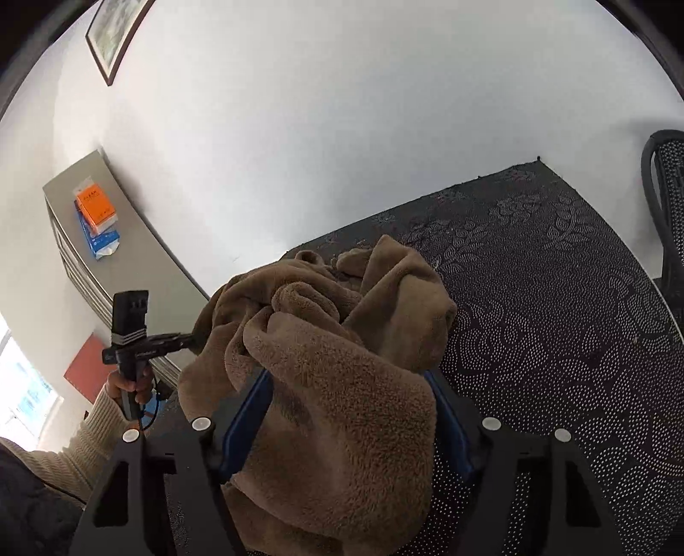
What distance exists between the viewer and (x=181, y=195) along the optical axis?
0.887 m

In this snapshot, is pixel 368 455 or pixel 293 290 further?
pixel 293 290

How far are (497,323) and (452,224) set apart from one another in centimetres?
25.5

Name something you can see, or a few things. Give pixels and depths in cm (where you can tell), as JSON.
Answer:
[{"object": "grey cabinet", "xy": [141, 240], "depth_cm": 109.1}, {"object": "orange box", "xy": [94, 205]}]

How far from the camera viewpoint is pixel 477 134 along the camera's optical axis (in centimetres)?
44.2

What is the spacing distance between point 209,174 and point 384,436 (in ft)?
3.231

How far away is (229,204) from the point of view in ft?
2.794

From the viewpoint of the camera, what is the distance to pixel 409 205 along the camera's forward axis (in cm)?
60.1

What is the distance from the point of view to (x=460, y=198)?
1.595 feet

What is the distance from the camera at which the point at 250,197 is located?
80.3cm

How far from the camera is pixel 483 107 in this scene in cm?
39.0

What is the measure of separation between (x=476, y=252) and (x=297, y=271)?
0.235 meters

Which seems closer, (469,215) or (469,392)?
(469,392)

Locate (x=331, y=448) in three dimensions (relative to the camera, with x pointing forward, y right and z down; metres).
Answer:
(0.096, -0.005, 0.063)

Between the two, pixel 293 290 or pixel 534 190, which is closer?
pixel 293 290

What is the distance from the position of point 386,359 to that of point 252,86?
0.751 metres

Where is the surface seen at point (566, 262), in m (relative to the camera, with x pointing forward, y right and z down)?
(0.206, 0.240, -0.037)

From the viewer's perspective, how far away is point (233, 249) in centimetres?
102.0
